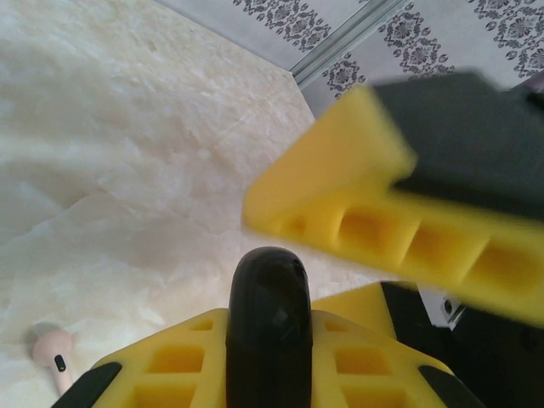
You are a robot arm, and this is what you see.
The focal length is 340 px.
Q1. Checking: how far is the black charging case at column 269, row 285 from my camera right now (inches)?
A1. 3.0

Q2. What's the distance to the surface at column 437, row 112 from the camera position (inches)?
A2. 2.6

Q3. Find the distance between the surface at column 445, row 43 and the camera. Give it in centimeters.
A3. 57.5

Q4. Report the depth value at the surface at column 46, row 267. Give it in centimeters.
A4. 17.4

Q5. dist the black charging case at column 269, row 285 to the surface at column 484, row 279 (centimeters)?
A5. 4.2

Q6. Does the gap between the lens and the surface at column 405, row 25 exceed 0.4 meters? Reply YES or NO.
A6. YES

